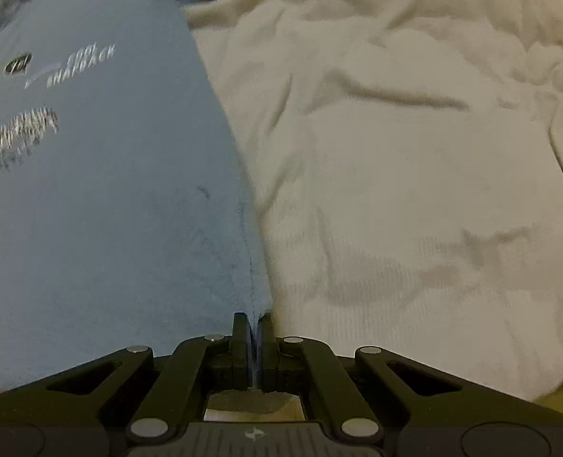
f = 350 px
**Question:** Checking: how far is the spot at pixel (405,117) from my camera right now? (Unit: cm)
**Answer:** around 28.5 centimetres

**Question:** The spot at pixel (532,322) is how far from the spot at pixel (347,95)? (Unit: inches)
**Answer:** around 10.5 inches

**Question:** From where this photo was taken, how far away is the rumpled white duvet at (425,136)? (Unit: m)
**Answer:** around 0.280 metres

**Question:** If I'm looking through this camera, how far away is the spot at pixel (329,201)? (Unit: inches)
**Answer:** around 10.6 inches

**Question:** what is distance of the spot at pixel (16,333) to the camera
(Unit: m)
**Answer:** around 0.165 metres

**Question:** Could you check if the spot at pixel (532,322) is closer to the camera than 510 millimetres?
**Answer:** yes

